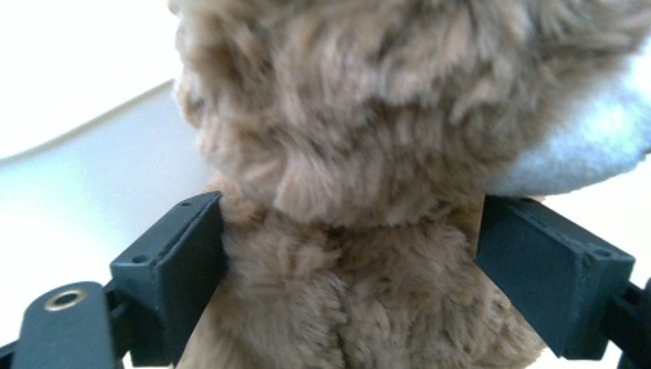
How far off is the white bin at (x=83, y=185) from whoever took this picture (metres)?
0.118 m
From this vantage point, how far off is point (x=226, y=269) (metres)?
0.091 m
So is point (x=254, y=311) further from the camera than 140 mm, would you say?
no
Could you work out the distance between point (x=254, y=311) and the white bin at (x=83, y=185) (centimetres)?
8.0 cm
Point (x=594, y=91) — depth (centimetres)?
6.5 cm
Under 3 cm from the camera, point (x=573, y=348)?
no
